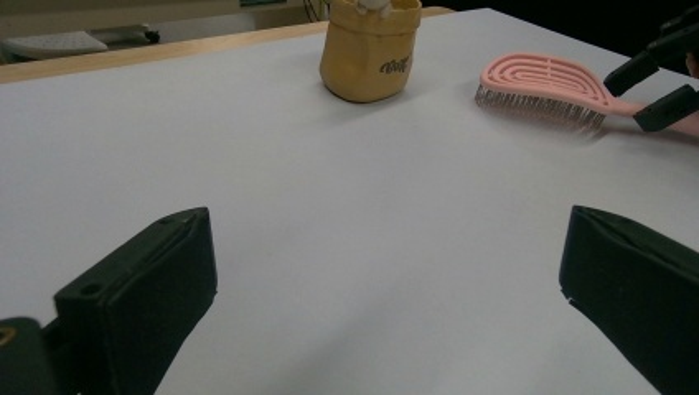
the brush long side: 13.9cm
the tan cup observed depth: 28.3cm
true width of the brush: 6.2cm
